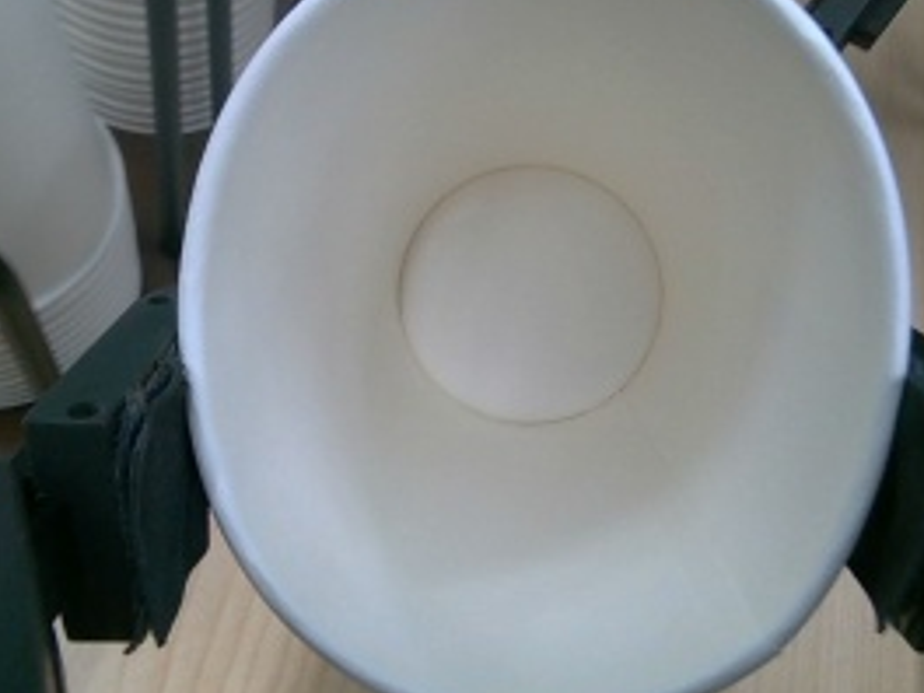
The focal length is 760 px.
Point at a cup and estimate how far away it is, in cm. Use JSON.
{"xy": [533, 295], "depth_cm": 13.7}
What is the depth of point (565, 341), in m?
0.137
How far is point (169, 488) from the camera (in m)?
0.077
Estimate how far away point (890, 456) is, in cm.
7.8
